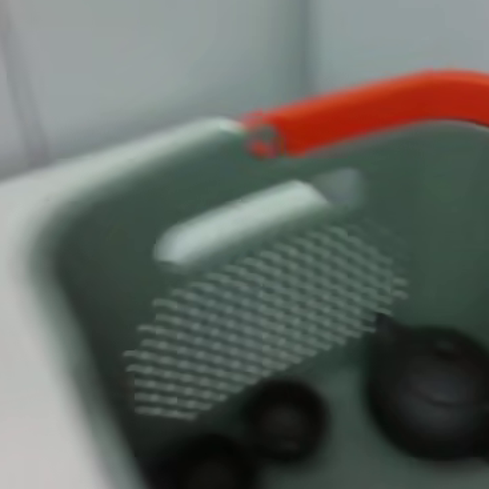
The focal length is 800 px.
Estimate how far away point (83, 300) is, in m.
0.347
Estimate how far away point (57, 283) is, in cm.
31.8
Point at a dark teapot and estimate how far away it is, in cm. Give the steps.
Location: (439, 392)
Edges: (445, 460), (471, 339)
Size in pixels = √((471 − 445)² + (460 − 339)²) = 124 px
Physical size ≈ 6.6 cm
Depth = focal length × physical size ÷ size in pixels = 800 × 6.6 ÷ 124 = 42.6 cm
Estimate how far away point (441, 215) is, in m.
0.446
